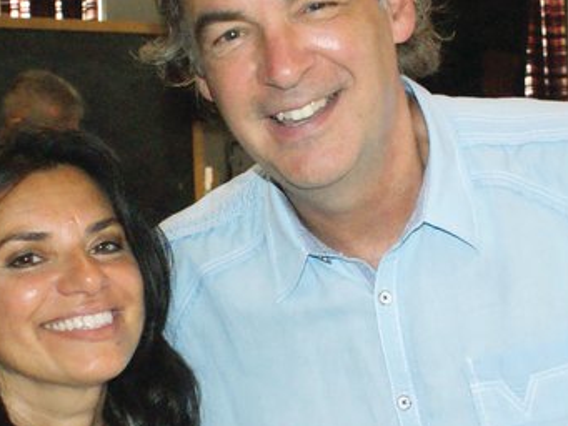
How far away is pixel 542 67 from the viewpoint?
331 inches

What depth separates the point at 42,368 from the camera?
1566mm

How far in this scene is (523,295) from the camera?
152cm

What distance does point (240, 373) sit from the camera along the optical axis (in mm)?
1641

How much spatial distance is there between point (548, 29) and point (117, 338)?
737 cm

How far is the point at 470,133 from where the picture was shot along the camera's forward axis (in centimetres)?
161

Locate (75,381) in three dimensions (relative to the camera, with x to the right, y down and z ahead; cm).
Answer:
(-27, 22, 157)

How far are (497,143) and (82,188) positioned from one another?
0.57 m

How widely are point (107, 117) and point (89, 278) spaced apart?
14.4 feet

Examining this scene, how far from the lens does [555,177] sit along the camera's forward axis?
155 centimetres

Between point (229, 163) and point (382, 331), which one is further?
point (229, 163)

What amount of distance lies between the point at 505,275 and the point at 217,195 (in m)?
0.50

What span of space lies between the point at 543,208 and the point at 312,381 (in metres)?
0.38

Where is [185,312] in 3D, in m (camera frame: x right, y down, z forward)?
(-0.14, 0.15, 1.75)

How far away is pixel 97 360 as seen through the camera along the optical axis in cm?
156

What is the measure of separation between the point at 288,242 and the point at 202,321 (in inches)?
8.4

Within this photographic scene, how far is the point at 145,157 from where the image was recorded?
6.01 m

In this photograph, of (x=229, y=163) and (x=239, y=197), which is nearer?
(x=239, y=197)

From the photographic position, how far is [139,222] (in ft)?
5.64

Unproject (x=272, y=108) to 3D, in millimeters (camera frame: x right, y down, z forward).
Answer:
(-15, -134, 1547)
